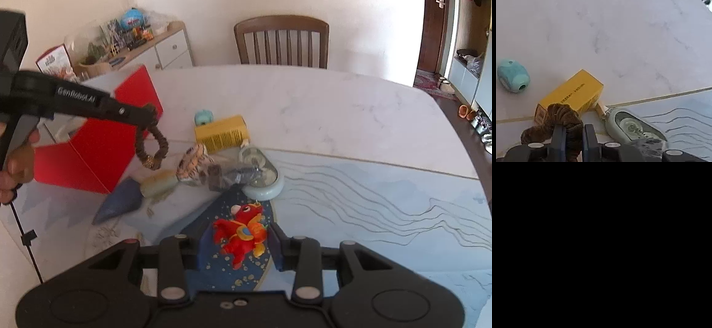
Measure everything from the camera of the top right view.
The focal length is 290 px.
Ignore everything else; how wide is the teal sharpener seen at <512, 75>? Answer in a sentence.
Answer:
Measured across, the teal sharpener seen at <512, 75> comes to 38 millimeters.
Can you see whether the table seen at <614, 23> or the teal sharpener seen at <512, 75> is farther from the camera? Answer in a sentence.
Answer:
When the table seen at <614, 23> and the teal sharpener seen at <512, 75> are compared by camera distance, the farther is the table.
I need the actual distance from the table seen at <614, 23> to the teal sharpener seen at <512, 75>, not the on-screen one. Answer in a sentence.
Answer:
In the real scene, the table seen at <614, 23> and the teal sharpener seen at <512, 75> are separated by 203 millimeters, point to point.
